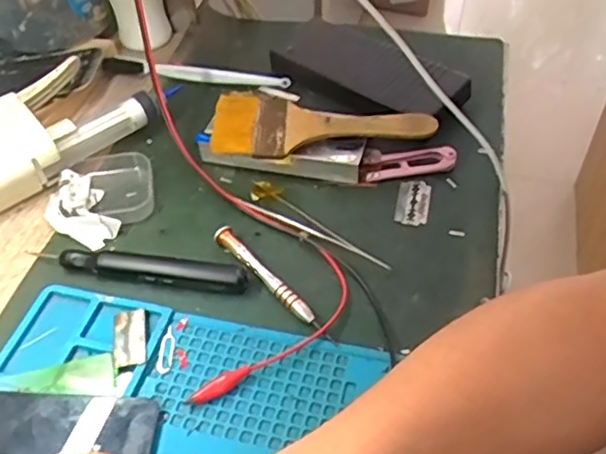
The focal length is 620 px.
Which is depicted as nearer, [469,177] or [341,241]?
[341,241]

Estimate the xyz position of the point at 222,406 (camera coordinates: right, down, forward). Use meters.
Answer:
(-0.044, 0.100, 0.343)

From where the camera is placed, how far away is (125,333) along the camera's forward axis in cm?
37.1

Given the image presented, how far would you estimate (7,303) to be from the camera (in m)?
0.400

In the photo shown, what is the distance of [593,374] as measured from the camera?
0.941 ft

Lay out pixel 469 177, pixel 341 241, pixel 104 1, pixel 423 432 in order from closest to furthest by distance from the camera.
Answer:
pixel 423 432 < pixel 341 241 < pixel 469 177 < pixel 104 1

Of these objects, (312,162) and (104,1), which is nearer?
(312,162)

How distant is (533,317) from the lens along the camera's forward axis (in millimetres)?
300

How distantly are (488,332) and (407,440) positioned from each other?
0.245ft

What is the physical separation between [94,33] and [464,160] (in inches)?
14.76

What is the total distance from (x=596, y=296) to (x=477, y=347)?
2.99 inches

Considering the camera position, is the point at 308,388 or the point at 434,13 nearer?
the point at 308,388

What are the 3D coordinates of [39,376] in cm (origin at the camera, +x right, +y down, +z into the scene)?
(-15.2, 8.6, 35.7)

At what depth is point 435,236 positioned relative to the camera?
424mm

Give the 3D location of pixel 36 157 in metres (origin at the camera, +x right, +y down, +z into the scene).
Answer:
(-0.188, -0.049, 0.436)

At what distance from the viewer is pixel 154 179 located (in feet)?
1.546

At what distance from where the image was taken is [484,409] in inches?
10.43

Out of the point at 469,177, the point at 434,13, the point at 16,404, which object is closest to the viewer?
the point at 16,404

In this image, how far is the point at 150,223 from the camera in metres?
0.445

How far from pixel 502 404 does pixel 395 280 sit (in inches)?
5.38

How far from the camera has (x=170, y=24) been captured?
0.611 metres

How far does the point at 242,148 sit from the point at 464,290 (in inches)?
7.22

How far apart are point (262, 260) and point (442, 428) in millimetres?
184
